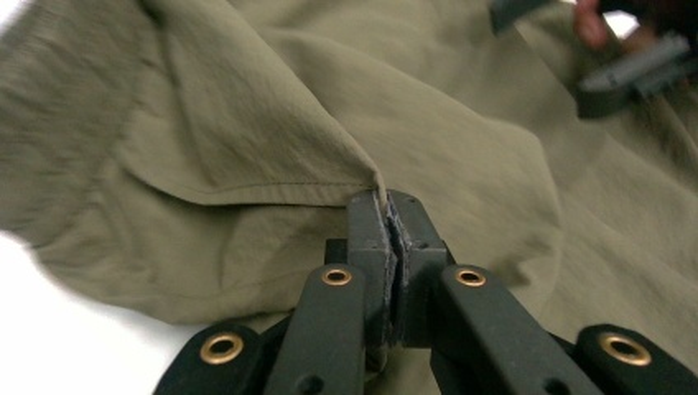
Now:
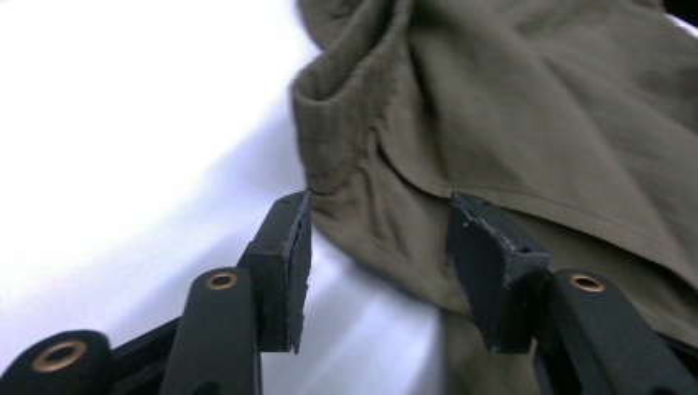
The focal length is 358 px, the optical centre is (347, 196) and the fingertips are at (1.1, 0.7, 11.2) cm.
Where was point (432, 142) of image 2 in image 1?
[197, 148]
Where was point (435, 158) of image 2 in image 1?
[200, 167]
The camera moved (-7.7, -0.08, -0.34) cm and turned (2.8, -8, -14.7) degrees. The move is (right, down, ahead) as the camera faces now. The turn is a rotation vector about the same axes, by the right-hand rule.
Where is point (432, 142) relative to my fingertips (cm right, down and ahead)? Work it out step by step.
Match in image 1: (197, 148)
Lens distortion: small
With the camera's turn undone = (197, 148) rotated by (-2.8, 8, 14.7) degrees = (267, 139)
Shift in x = 267 − 432 = -165 px
Pixels from centre = 267 − 347 = -80 px
Depth = (focal length × move right − pixels from centre × move ahead) ÷ shift = (358 × (-7.7) − (-80) × (-0.34)) ÷ (-165) = (-2756.6 − 27.2) ÷ (-165) = -2783.8 ÷ (-165) = 16.9 cm
Right of the camera = (x − centre x) × depth ÷ focal length = (432 − 347) × 16.9 ÷ 358 = 4.0 cm
Down from the camera = (y − centre y) × depth ÷ focal length = (142 − 196) × 16.9 ÷ 358 = -2.5 cm
From the fingertips = (right, down, depth) − fingertips = (4.0, -2.5, 16.9) − (1.1, 0.7, 11.2) = (2.9, -3.2, 5.7) cm
Between the fingers? no
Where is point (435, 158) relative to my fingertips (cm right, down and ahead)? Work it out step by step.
Match in image 1: (200, 167)
Lens distortion: small
With the camera's turn undone = (200, 167) rotated by (-2.8, 8, 14.7) degrees = (265, 157)
Shift in x = 265 − 435 = -170 px
Pixels from centre = 265 − 347 = -82 px
Depth = (focal length × move right − pixels from centre × move ahead) ÷ shift = (358 × (-7.7) − (-82) × (-0.34)) ÷ (-170) = (-2756.6 − 27.88) ÷ (-170) = -2784.48 ÷ (-170) = 16.4 cm
Right of the camera = (x − centre x) × depth ÷ focal length = (435 − 347) × 16.4 ÷ 358 = 4.0 cm
Down from the camera = (y − centre y) × depth ÷ focal length = (158 − 196) × 16.4 ÷ 358 = -1.7 cm
From the fingertips = (right, down, depth) − fingertips = (4.0, -1.7, 16.4) − (1.1, 0.7, 11.2) = (2.9, -2.4, 5.2) cm
Between the fingers? no
